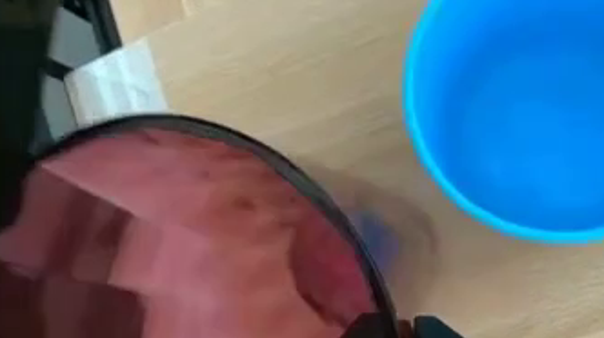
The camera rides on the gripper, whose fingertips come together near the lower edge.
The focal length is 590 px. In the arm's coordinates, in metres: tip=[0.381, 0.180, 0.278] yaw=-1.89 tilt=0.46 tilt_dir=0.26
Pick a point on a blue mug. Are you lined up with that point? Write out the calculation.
Blue mug: at (573, 79)
Where the gripper would land: (469, 288)
Offset right in the picture: about 0.040 m
Offset up in the picture: about 0.080 m
Picture right, in the arm's axes = (cos(yaw), sin(yaw)) = (cos(-1.89), sin(-1.89)) = (-0.314, -0.949)
Picture up, in the arm's axes = (-sin(yaw), cos(yaw)) = (0.949, -0.314)
Move = offset right * picture right + offset up * picture up = 0.040 * (-0.314, -0.949) + 0.080 * (0.949, -0.314) = (0.063, -0.063) m
Target = tip + move = (0.381, 0.180) + (0.063, -0.063) = (0.444, 0.117) m
Distance to move = sqrt(0.063^2 + (-0.063)^2) = 0.089 m
Lined up (within 0.02 m)? 0.089 >= 0.02, so no
